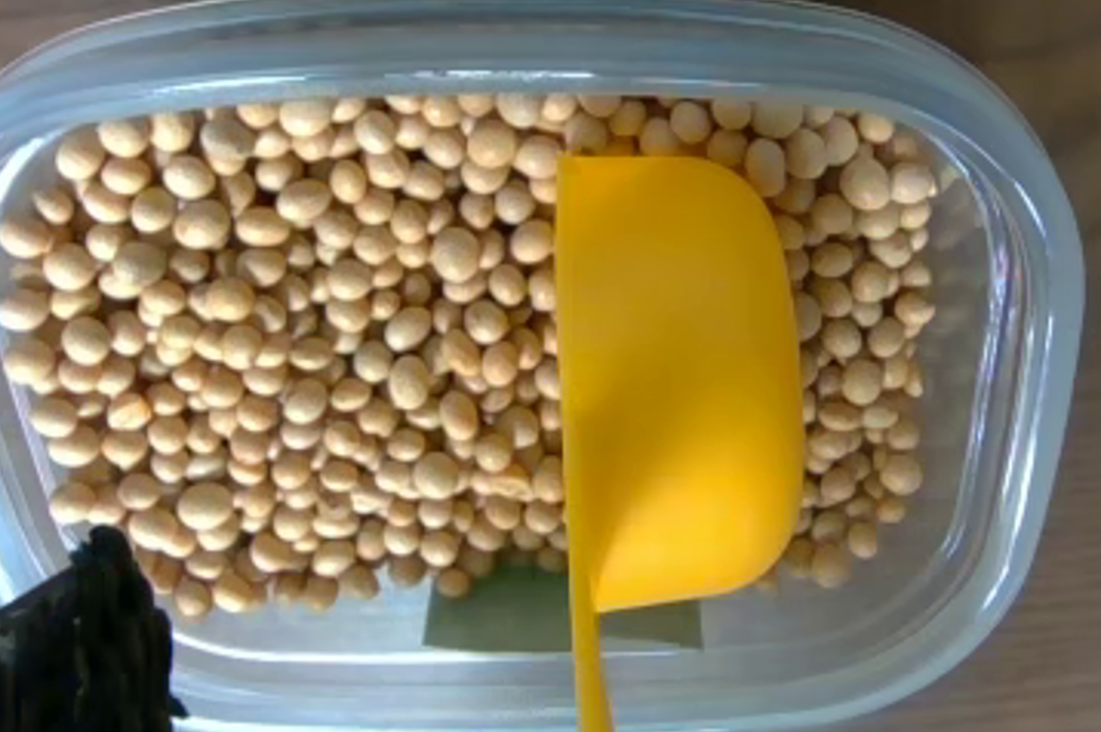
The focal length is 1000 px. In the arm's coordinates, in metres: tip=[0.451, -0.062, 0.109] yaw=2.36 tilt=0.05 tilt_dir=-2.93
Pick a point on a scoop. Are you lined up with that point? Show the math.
Scoop: pixel (675, 302)
Spot straight below the gripper: (614, 411)
Offset right in the picture ≈ 0.007 m
Offset up in the picture ≈ 0.011 m
Picture right, in the arm's axes = (cos(yaw), sin(yaw)) = (cos(2.36), sin(2.36)) = (-0.710, 0.704)
Picture up, in the arm's axes = (-sin(yaw), cos(yaw)) = (-0.704, -0.710)
Move = offset right · picture right + offset up · picture up = 0.007 · (-0.710, 0.704) + 0.011 · (-0.704, -0.710) = (-0.013, -0.003) m
Target = tip + move = (0.451, -0.062) + (-0.013, -0.003) = (0.438, -0.065) m
Distance to move = √((-0.013)² + (-0.003)²) = 0.013 m
Lined up (within 0.02 m)? 0.013 < 0.02, so yes
